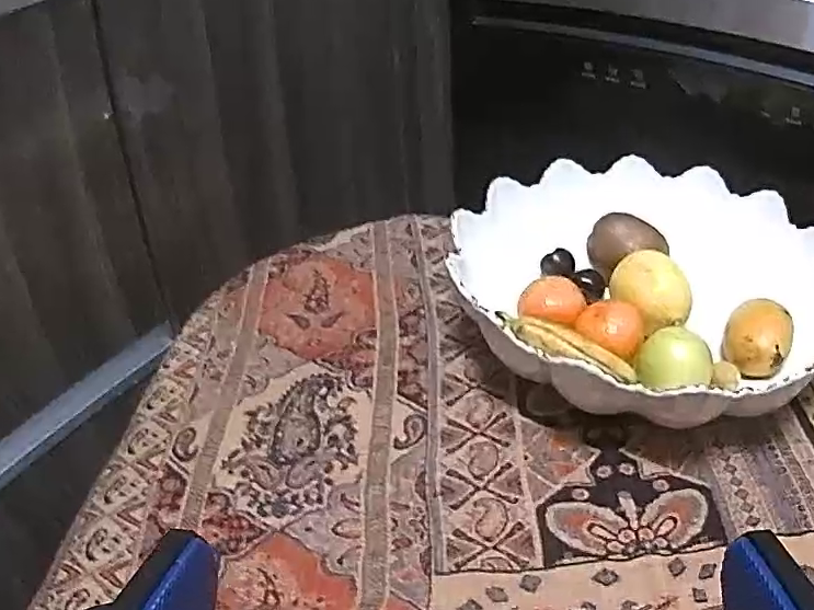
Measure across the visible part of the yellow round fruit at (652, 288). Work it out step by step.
Real span: about 6.0 cm
Edges: (620, 260), (687, 319)
Apparent span = sqrt((687 - 620)^2 + (319 - 260)^2) = 89 px
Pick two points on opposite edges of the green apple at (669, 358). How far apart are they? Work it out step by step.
Real span: about 4.7 cm
Edges: (634, 362), (710, 354)
Apparent span = sqrt((710 - 634)^2 + (362 - 354)^2) = 76 px
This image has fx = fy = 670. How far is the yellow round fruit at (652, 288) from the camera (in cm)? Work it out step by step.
Distance = focal length * real span / apparent span = 670 * 6.0 / 89 = 45.2 cm
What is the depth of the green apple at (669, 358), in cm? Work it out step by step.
Distance = focal length * real span / apparent span = 670 * 4.7 / 76 = 41.4 cm
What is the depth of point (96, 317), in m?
0.51
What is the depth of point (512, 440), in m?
0.40
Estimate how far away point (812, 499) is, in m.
0.35
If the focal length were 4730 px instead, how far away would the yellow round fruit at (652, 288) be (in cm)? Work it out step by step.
Distance = focal length * real span / apparent span = 4730 * 6.0 / 89 = 318.9 cm
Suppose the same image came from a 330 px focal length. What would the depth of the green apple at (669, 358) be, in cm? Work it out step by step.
Distance = focal length * real span / apparent span = 330 * 4.7 / 76 = 20.4 cm
